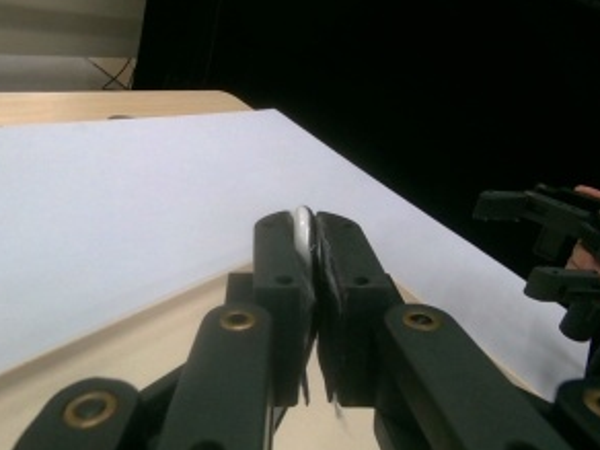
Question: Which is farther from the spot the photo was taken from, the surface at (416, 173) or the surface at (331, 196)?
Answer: The surface at (416, 173).

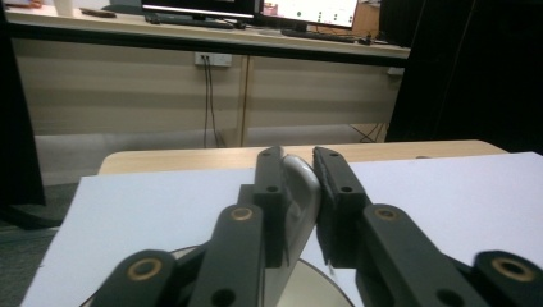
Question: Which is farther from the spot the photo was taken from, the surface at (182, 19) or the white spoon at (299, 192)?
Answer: The surface at (182, 19).

